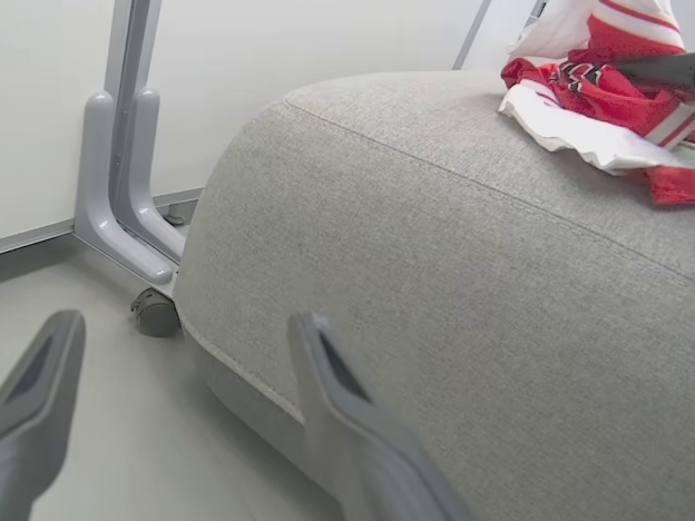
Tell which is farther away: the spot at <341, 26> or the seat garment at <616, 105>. The spot at <341, 26>.
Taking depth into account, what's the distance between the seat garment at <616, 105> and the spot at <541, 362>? Roughly 18.6 cm in a straight line.
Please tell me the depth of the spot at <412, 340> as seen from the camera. I'd say 37.2 cm.
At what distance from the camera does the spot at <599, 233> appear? About 34.2 cm from the camera.
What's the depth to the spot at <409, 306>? Its depth is about 37.0 cm.
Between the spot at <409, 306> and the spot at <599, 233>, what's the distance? About 11.0 cm apart.
